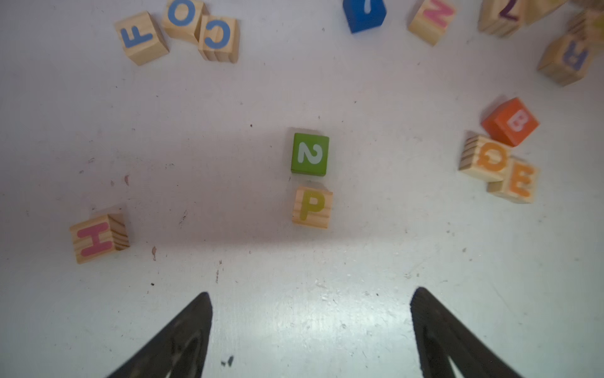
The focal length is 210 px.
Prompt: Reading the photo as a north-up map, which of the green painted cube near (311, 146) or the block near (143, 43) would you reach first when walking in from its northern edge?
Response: The block

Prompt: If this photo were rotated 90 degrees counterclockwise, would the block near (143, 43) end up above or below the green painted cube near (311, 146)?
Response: Below

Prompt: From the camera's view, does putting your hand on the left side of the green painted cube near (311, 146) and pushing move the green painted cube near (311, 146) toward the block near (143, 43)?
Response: No

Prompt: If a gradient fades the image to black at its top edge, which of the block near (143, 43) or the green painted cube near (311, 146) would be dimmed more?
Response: The block

